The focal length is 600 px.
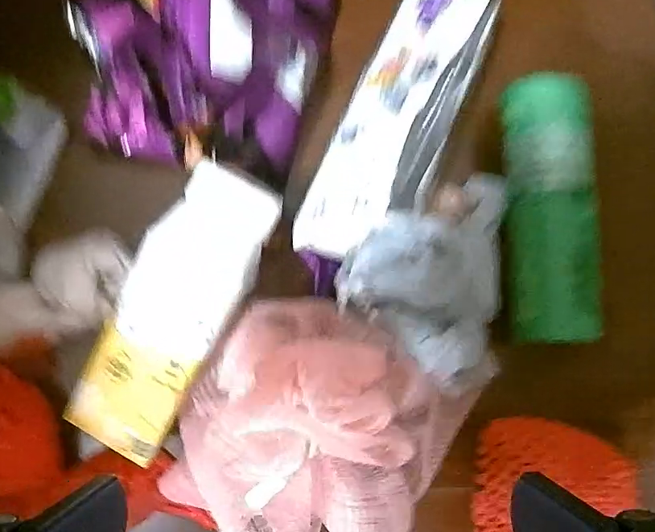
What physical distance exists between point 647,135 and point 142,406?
329 mm

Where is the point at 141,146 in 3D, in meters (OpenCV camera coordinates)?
(-0.089, -0.059, 0.276)

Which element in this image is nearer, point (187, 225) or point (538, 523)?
point (538, 523)

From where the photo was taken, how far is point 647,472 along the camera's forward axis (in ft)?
1.06

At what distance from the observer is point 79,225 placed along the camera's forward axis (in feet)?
0.92

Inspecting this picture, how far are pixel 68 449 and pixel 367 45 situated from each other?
257mm

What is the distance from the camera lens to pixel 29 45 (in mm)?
285

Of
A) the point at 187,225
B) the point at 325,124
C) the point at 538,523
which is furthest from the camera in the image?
the point at 325,124

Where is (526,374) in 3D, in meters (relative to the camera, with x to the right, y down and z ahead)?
(0.110, 0.058, 0.314)

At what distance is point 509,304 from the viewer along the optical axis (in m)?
0.31

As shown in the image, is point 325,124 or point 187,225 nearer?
point 187,225

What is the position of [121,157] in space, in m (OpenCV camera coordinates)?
(-0.103, -0.056, 0.287)

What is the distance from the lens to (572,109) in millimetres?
286

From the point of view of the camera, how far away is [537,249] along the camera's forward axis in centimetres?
28.0

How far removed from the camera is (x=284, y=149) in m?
0.28

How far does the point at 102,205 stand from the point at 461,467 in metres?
0.23

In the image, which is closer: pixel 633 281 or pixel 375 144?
pixel 375 144

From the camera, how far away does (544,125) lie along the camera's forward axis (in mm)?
287

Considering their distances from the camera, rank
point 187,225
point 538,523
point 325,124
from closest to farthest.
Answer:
point 538,523, point 187,225, point 325,124

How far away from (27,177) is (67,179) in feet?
0.07

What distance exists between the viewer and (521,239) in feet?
0.95

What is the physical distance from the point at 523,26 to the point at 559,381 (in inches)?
8.26

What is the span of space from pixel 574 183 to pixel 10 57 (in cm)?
30.3
